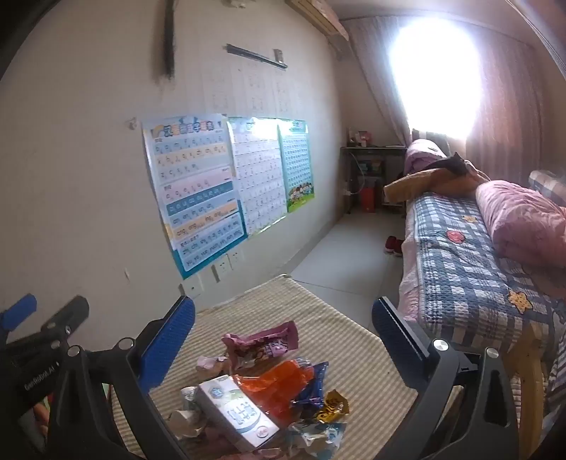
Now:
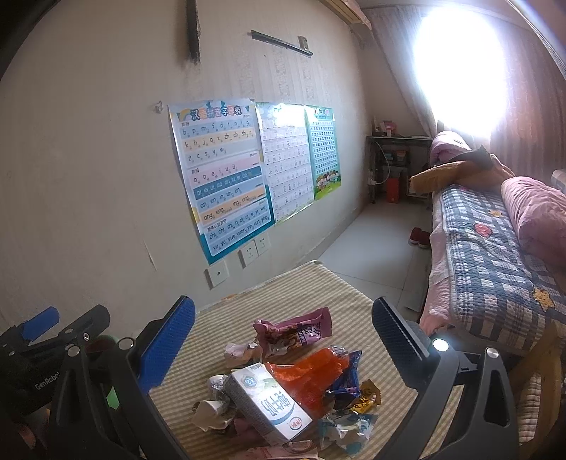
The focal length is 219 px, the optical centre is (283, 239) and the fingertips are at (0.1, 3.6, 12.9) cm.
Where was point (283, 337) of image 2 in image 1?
[252, 350]
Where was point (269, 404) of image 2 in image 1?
[235, 414]
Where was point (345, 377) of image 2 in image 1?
[311, 388]
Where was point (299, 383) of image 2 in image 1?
[265, 394]
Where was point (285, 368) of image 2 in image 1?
[251, 380]
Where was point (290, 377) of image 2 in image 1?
[257, 388]
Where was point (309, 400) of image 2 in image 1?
[277, 410]
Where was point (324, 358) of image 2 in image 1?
[288, 370]
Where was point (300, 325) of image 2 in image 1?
[266, 338]
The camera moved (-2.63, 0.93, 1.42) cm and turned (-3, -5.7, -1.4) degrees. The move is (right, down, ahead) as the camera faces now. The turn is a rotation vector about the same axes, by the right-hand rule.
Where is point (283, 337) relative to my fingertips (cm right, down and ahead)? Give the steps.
Match in image 1: (252, 350)
Lens distortion: too large to triangulate
Depth ≈ 35.2 cm
Right of the camera ≈ 0.2 cm
Down from the camera ≈ 16.9 cm
From the fingertips = (right, down, depth) − fingertips = (0.2, 16.9, 35.2) − (0.1, 3.6, 12.9) = (0.1, 13.3, 22.3) cm
Between the fingers? no
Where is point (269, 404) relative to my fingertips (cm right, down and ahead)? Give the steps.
Match in image 1: (235, 414)
Lens distortion: too large to triangulate
Depth ≈ 20.4 cm
Right of the camera ≈ -1.6 cm
Down from the camera ≈ 19.5 cm
From the fingertips = (right, down, depth) − fingertips = (-1.6, 19.5, 20.4) − (0.1, 3.6, 12.9) = (-1.7, 15.9, 7.5) cm
Between the fingers? no
